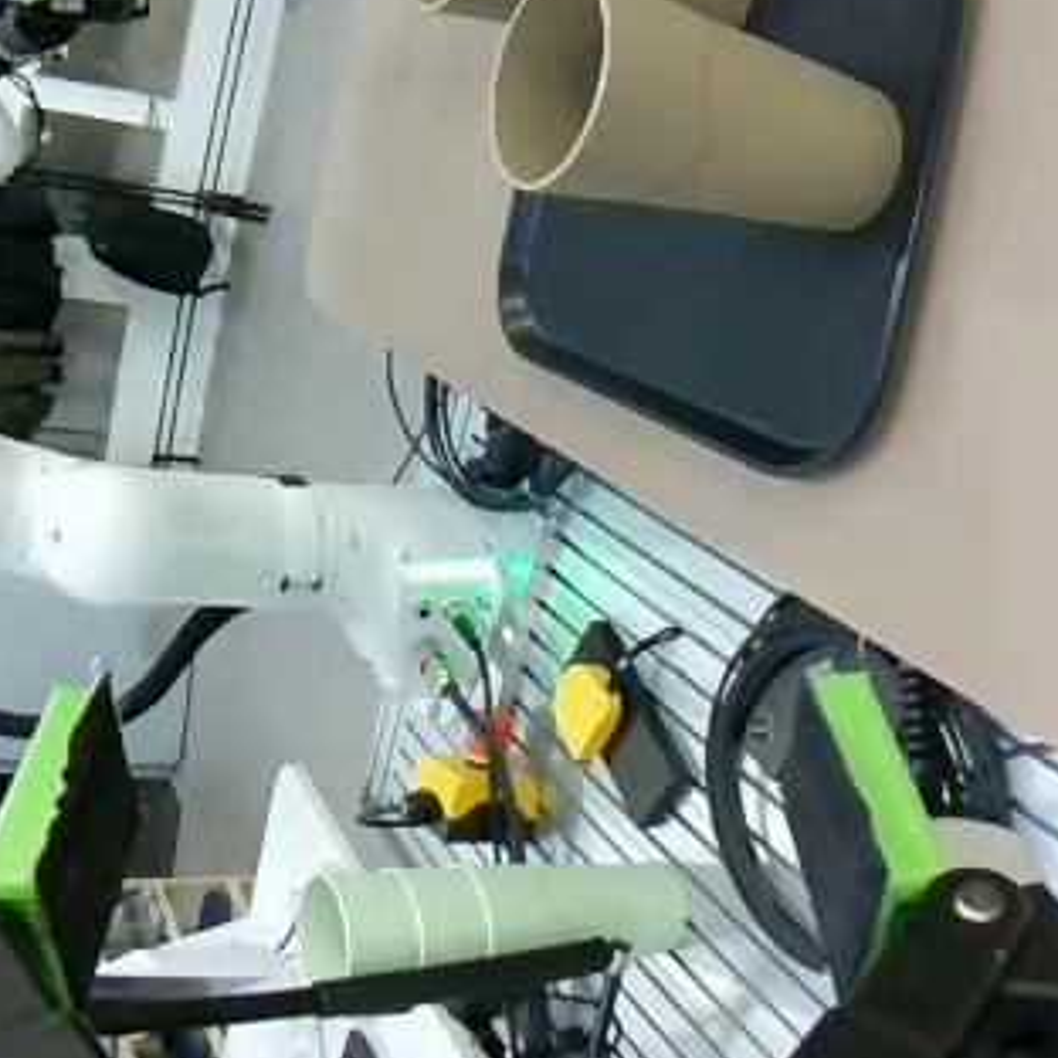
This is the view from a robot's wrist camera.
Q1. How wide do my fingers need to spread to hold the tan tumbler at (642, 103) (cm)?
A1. 7.3 centimetres

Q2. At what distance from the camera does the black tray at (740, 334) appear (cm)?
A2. 57.4 centimetres

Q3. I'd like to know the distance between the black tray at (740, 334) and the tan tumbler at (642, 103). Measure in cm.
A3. 19.1 centimetres

